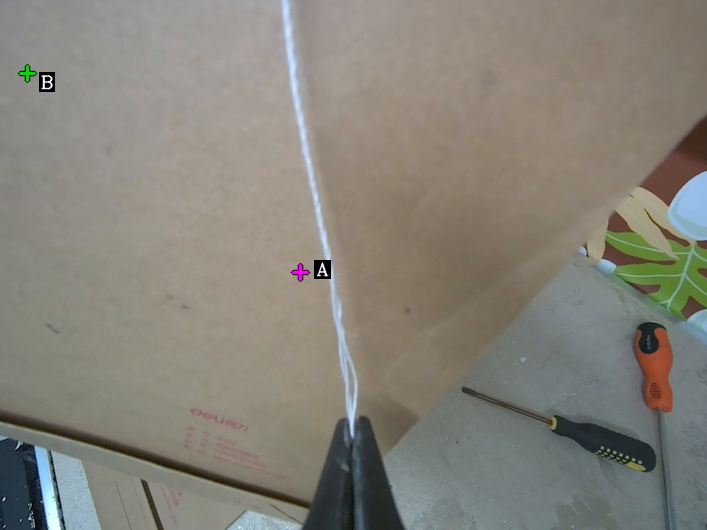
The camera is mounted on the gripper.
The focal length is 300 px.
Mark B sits 2.4 inches from the camera.
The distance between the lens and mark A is 3.2 inches.
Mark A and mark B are 2.7 inches apart.
